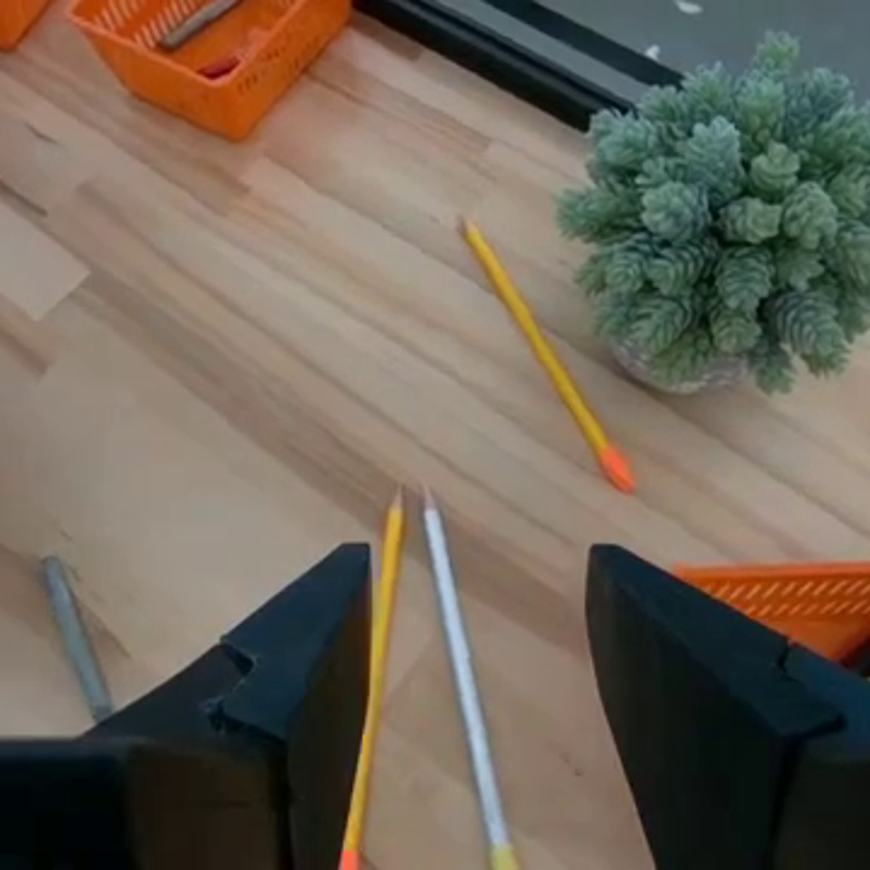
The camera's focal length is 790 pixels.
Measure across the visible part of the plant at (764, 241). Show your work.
Real size ≈ 13.4 cm
Opposite edges: (689, 77), (824, 373)
Size in the image = √((824 - 689)² + (373 - 77)²) = 325 px
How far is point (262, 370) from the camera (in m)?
0.41
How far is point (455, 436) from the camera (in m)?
0.40
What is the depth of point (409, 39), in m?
0.51
